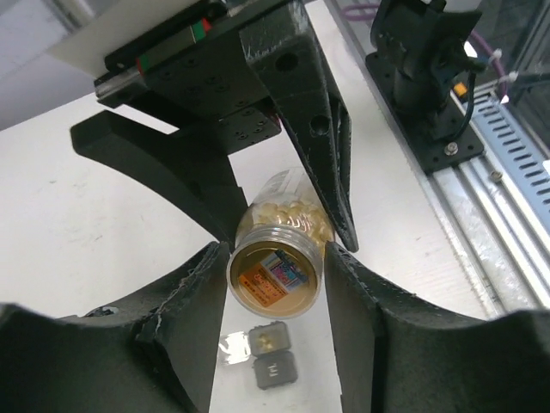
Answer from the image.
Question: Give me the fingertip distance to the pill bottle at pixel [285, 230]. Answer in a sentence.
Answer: The pill bottle at pixel [285, 230] lies roughly 0.5in from the fingertips.

